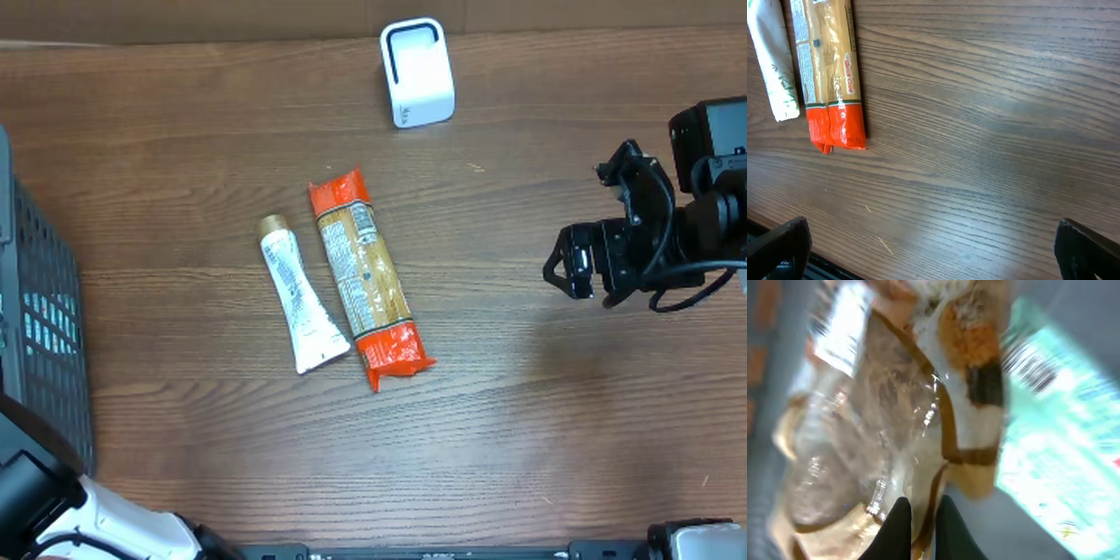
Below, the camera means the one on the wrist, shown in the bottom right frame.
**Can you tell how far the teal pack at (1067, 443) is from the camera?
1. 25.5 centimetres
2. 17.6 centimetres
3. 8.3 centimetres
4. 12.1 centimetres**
4. 12.1 centimetres

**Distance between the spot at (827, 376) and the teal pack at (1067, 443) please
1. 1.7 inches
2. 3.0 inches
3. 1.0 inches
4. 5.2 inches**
4. 5.2 inches

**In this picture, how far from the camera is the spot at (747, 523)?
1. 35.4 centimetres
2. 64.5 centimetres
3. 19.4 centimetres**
3. 19.4 centimetres

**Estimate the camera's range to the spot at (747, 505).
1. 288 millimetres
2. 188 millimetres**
2. 188 millimetres

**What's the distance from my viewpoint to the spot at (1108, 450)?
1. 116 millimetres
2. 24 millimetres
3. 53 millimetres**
1. 116 millimetres

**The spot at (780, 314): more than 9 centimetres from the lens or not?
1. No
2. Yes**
2. Yes

